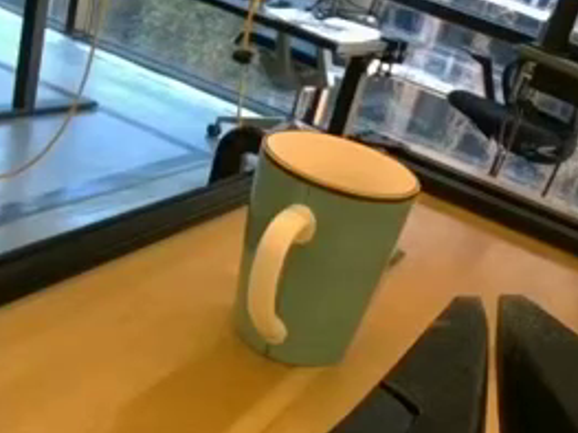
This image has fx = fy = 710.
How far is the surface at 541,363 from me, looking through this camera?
roughly 7.7 centimeters
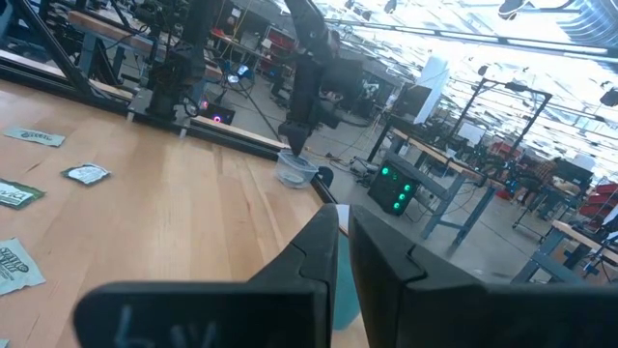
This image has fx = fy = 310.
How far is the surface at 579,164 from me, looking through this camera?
roughly 422.2 centimeters
